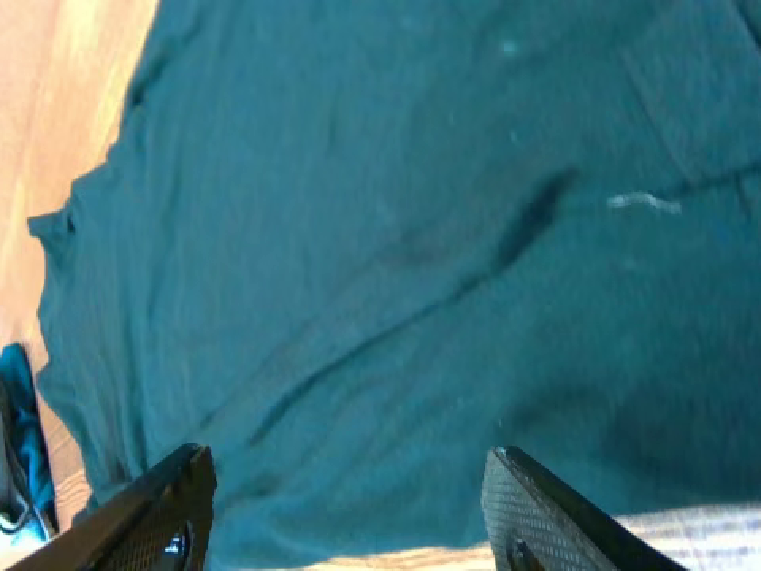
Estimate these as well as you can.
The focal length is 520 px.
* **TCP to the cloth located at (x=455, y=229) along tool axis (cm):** 8.9
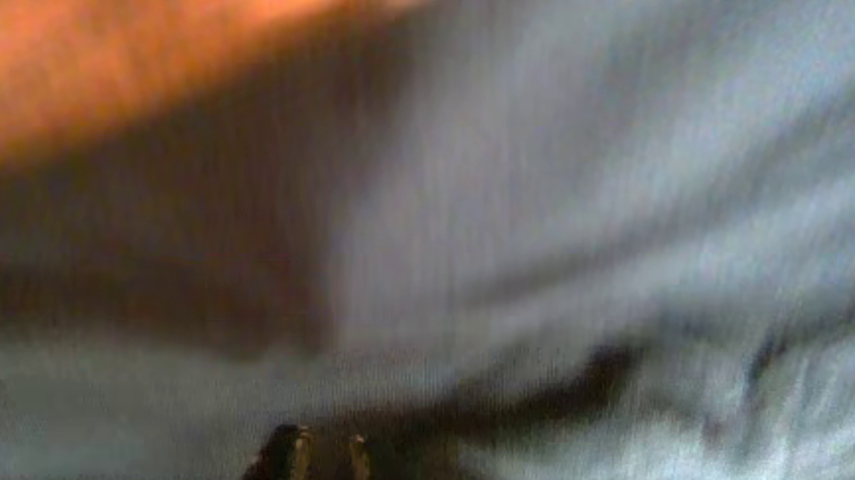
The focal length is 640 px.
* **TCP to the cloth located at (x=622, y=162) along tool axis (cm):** 2.7
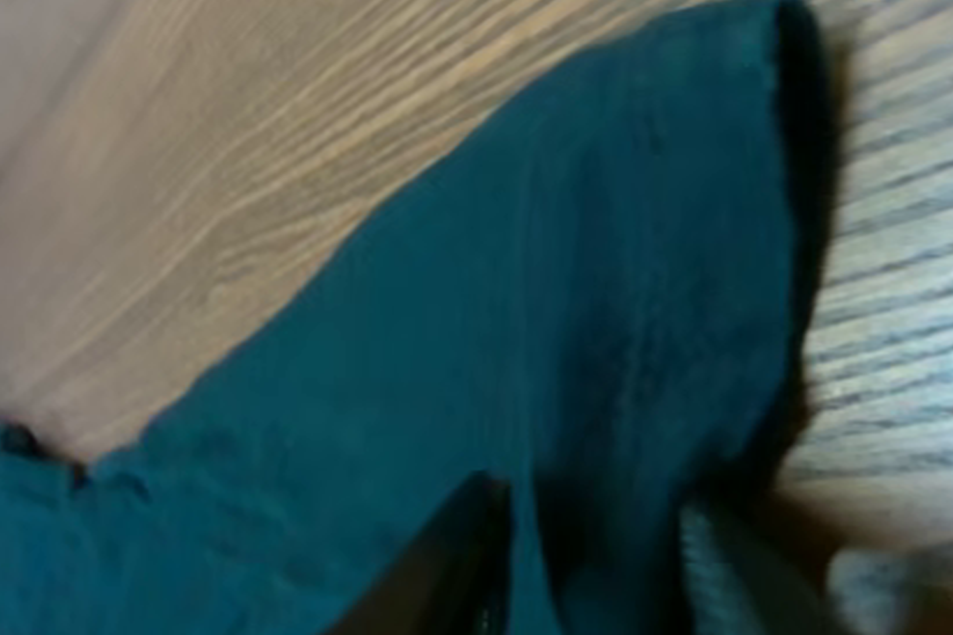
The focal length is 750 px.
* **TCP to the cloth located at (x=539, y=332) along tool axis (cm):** 2.5
